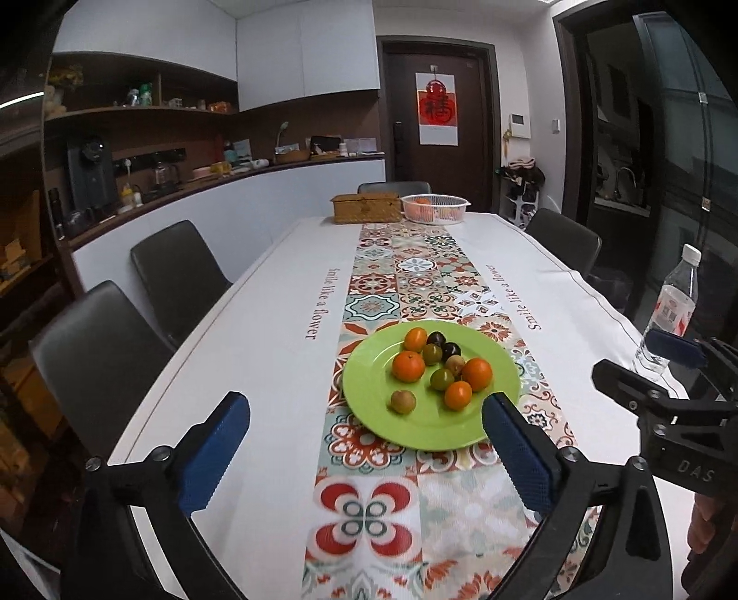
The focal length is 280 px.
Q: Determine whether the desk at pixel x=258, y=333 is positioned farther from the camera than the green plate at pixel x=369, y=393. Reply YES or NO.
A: YES
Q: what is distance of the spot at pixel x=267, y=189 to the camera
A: It's about 183.3 centimeters away.
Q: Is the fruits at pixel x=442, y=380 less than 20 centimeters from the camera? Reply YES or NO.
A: NO
